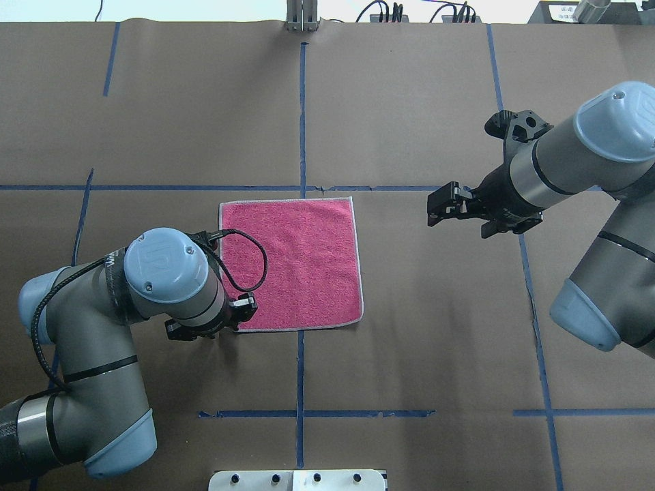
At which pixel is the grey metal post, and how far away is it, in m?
(302, 16), 0.992 m
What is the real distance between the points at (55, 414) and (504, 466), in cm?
63.1
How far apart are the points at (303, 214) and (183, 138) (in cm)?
28.6
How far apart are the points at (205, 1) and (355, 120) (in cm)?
56.4
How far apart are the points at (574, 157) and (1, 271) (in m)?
0.887
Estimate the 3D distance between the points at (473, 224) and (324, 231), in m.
0.275
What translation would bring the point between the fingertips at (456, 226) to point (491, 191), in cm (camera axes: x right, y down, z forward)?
0.1, -3.7, -13.9
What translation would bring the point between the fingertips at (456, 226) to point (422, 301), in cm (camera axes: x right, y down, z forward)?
-3.1, 12.7, 9.2
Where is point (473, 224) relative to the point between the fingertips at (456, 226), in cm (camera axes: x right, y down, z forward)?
7.5, -0.8, 14.6
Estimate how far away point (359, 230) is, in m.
0.869
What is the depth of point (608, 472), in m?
0.732
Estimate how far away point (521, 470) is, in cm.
73.0
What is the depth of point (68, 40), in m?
1.020
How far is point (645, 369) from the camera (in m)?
0.787
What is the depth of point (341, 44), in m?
1.023
